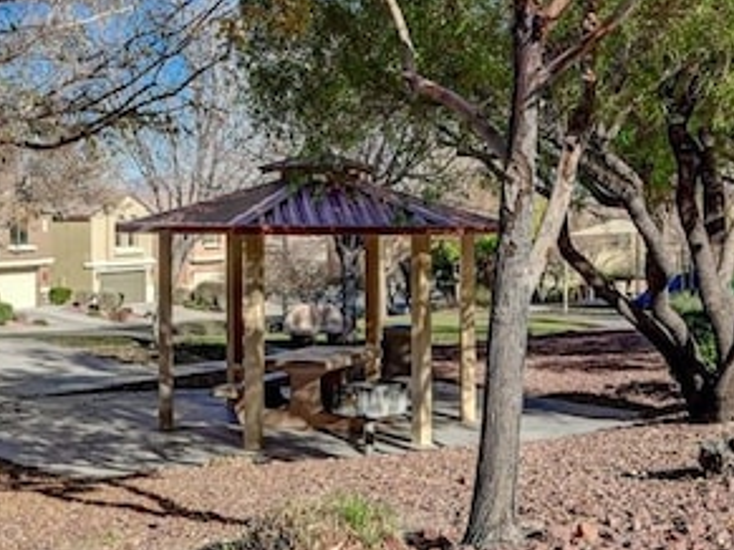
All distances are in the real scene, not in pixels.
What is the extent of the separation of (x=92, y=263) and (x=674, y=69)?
4924 cm

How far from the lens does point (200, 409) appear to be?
17914mm

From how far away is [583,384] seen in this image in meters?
19.6

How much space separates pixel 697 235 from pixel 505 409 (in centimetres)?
733

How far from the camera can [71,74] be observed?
994 centimetres

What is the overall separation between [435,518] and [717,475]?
194 cm

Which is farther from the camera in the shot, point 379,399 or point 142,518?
point 379,399

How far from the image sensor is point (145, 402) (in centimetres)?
1887

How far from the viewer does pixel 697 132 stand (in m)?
13.7

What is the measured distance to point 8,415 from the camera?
17.6 meters

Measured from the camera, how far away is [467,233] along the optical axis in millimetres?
15075

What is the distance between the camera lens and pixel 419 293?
1499 cm

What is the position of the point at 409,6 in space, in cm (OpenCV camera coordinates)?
(36, -226, 1086)

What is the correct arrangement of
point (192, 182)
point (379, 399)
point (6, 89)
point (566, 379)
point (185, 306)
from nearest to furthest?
point (6, 89), point (379, 399), point (566, 379), point (192, 182), point (185, 306)

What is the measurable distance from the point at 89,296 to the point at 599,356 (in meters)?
35.5

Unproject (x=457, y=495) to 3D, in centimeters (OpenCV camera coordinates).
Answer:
(69, 167, 1000)

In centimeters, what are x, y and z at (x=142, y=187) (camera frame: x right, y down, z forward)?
(-612, -238, 3555)

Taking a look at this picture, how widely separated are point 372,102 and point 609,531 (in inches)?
218

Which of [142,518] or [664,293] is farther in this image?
[664,293]

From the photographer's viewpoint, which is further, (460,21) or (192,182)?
(192,182)

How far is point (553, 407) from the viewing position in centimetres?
1712

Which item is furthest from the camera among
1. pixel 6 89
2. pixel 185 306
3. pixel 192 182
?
pixel 185 306

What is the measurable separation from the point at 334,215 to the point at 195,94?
374 cm
